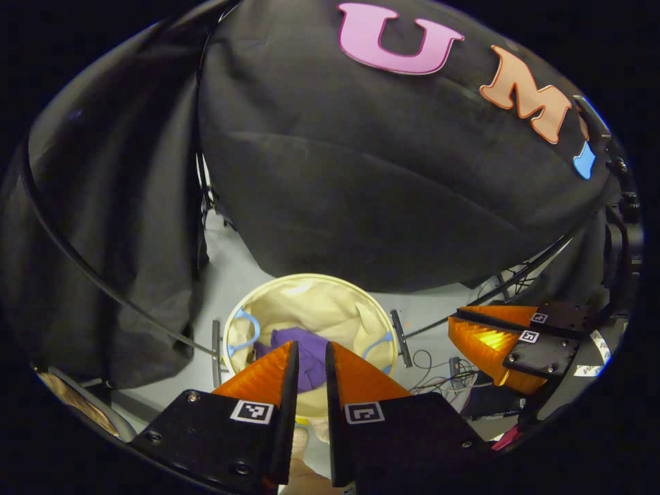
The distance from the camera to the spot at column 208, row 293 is 63.1 cm.
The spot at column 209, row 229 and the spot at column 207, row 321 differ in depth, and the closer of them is the spot at column 207, row 321.
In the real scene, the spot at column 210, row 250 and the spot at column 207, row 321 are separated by 29.0 cm, point to point.
